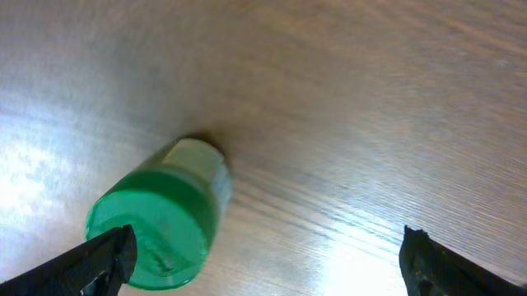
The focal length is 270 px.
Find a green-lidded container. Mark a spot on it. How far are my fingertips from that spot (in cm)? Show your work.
Where the fingertips would meet: at (260, 245), depth ≈ 9.5 cm
Green-lidded container: at (169, 198), depth ≈ 13.2 cm
Forward = object depth - fingertip depth = 13.2 - 9.5 = 3.7 cm
Right of the fingertips ≈ -4.5 cm
Down from the fingertips ≈ -1.0 cm
Straight-line distance = sqrt(forward^2 + right^2 + down^2) = sqrt(3.7^2 + (-4.5)^2 + (-1.0)^2) = 5.9 cm
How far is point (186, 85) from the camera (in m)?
0.191
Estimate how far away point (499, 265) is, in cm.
22.8
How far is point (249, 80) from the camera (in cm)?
18.7
